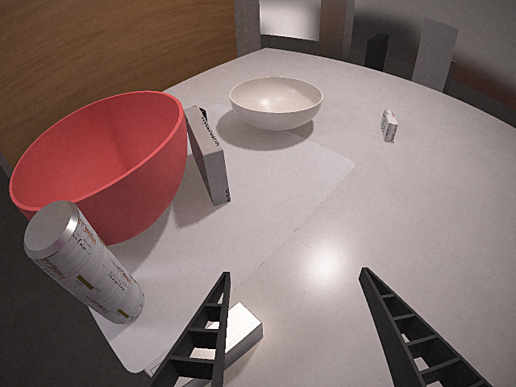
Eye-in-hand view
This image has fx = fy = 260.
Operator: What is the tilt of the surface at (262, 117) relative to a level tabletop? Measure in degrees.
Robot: 83
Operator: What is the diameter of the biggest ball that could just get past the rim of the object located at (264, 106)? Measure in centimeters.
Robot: 16
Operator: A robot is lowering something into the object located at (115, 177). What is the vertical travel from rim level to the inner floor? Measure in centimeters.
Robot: 11
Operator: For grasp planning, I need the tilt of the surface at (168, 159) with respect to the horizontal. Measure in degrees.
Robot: 87
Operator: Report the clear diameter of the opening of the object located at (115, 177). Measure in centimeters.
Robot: 22
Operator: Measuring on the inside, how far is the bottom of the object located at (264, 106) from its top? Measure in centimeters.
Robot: 6
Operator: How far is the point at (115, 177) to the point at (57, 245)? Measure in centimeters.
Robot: 26
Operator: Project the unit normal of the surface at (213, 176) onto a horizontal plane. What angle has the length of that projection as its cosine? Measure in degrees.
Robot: 0
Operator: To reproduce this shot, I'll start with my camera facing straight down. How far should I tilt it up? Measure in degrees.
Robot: 45
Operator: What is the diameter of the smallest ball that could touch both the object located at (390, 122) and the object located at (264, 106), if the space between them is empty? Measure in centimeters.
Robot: 13
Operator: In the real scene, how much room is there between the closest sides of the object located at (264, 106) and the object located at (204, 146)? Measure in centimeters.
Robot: 7
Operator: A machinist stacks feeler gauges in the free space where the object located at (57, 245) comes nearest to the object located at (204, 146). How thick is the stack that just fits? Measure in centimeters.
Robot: 13
